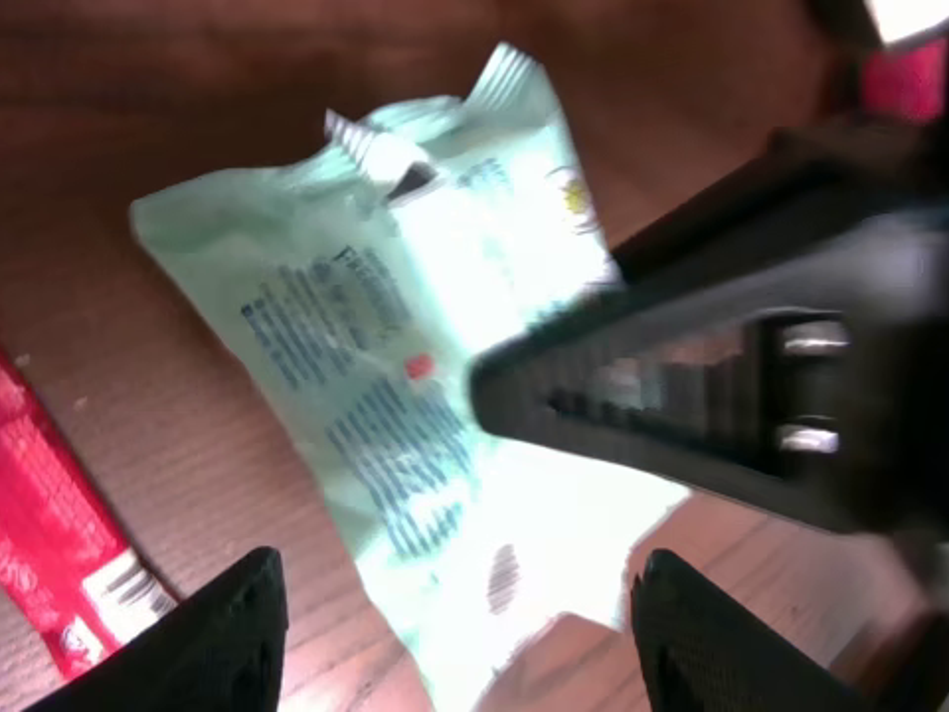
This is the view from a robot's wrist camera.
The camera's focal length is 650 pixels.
Operator: To centre the barcode by trimming the frame, which side should I trim, left or right?
Robot: right
Operator: To grab the barcode, should the operator jog the gripper to the left or right, as seen in the camera image?
Robot: left
Operator: In standard image coordinates, where y grows downward, which of the barcode or the pale teal packet @ (364, 260) has the smaller y value?
Robot: the pale teal packet
